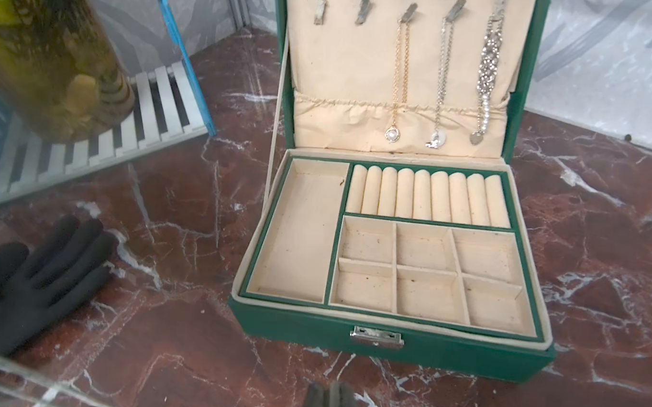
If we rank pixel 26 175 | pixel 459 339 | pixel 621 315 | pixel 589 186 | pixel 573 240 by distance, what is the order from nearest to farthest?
pixel 459 339, pixel 621 315, pixel 573 240, pixel 589 186, pixel 26 175

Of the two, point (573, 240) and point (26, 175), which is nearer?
point (573, 240)

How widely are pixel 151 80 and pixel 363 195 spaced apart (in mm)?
466

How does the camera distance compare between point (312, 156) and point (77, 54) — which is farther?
point (77, 54)

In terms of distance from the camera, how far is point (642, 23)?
0.38 meters

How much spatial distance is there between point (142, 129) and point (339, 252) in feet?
1.23

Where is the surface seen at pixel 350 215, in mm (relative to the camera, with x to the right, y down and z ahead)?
(22, 11, 290)

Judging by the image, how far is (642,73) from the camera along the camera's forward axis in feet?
1.31

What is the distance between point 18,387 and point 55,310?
0.200 feet

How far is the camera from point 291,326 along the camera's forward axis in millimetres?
253

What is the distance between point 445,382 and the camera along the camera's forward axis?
25.2cm

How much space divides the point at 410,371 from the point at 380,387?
0.03 metres

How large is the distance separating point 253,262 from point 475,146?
24.3 cm

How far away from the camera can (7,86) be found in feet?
1.34

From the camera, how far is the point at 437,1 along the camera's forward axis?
0.958ft

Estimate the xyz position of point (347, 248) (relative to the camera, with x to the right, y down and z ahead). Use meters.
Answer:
(0.019, 0.037, 0.284)

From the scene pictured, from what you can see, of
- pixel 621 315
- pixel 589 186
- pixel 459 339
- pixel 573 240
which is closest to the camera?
pixel 459 339

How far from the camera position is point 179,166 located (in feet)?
1.45

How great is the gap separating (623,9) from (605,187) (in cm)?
19.8

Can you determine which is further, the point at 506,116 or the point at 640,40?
the point at 640,40

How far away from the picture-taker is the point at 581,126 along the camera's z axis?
464mm

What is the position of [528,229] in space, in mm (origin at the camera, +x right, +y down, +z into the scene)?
(214, 26, 338)

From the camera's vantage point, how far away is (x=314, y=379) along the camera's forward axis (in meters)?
0.26
